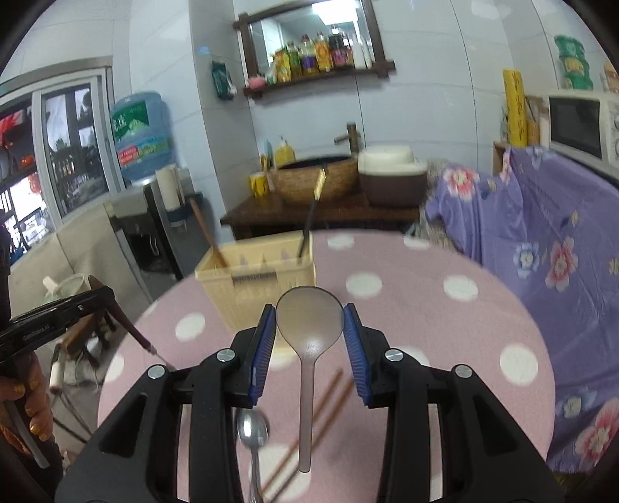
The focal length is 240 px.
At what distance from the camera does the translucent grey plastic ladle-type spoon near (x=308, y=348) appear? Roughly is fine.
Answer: The camera is 11 cm from the translucent grey plastic ladle-type spoon near (x=308, y=348).
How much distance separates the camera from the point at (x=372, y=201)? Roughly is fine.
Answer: About 77 cm.
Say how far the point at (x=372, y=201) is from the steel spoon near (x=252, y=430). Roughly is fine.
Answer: I get 73 cm.
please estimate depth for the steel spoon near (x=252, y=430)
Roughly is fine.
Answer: The depth is 21 cm.
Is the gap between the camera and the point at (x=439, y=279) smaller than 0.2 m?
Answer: no
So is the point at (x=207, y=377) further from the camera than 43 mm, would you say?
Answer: yes
